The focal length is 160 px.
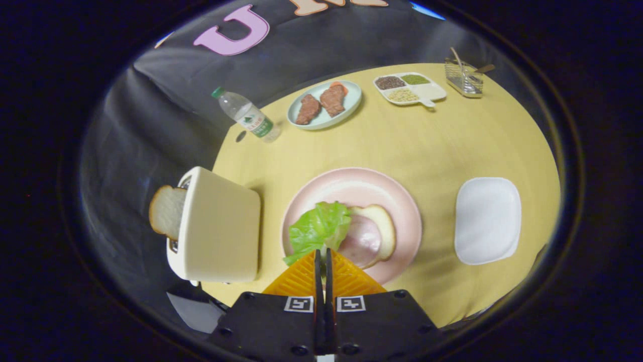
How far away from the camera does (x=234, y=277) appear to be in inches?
8.51

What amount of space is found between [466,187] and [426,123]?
0.543 feet

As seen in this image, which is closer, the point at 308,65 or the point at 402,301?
the point at 402,301

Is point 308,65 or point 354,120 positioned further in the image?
point 308,65

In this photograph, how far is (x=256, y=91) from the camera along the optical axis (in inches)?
22.91

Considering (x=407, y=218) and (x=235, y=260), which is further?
(x=235, y=260)

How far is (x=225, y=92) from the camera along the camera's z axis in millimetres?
261

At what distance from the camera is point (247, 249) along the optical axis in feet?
0.855

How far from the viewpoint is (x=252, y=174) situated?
411 mm

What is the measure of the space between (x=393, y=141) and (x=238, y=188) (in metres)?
0.310

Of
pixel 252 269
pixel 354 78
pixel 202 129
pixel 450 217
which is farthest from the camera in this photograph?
pixel 202 129

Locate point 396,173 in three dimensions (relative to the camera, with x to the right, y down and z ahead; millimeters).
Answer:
(115, -26, 252)

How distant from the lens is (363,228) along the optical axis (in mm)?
215

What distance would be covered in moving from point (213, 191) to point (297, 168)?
0.183m

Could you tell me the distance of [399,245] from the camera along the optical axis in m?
0.191

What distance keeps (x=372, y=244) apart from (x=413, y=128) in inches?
9.92

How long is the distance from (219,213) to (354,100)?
405mm

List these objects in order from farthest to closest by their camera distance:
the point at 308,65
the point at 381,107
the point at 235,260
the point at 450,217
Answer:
1. the point at 308,65
2. the point at 381,107
3. the point at 235,260
4. the point at 450,217

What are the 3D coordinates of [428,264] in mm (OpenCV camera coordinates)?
(143, 123, 174)

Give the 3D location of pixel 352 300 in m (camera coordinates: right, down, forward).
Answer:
(0.013, 0.065, 0.063)

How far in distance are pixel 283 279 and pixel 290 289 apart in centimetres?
1.3

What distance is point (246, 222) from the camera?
0.918ft

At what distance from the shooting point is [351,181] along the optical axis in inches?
10.26
